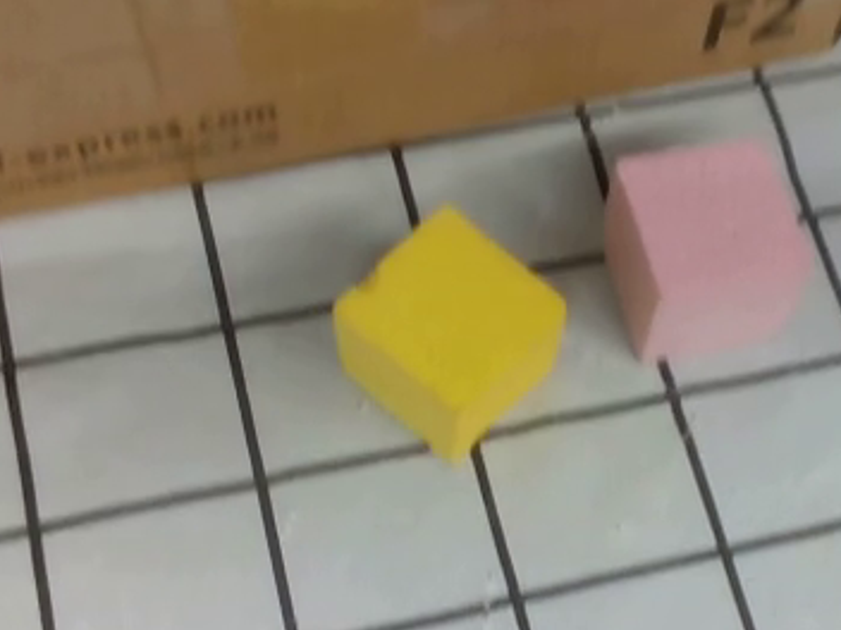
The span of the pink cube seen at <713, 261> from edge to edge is 1.9in.
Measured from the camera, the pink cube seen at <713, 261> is 12.3in away.
